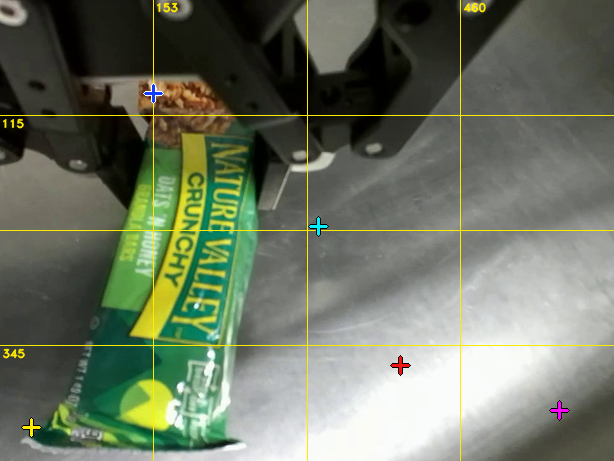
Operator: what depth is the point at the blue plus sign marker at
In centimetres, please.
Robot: 14.1 cm
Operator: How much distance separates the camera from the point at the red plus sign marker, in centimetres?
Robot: 16.7 cm
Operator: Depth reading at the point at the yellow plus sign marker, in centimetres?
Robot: 14.1 cm
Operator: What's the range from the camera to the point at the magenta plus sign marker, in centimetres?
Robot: 16.7 cm
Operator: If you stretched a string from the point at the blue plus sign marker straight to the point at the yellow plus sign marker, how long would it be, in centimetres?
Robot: 11.0 cm
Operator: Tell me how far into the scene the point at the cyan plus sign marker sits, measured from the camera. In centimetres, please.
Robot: 18.4 cm
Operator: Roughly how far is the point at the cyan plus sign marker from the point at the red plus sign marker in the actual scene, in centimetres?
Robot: 6.0 cm
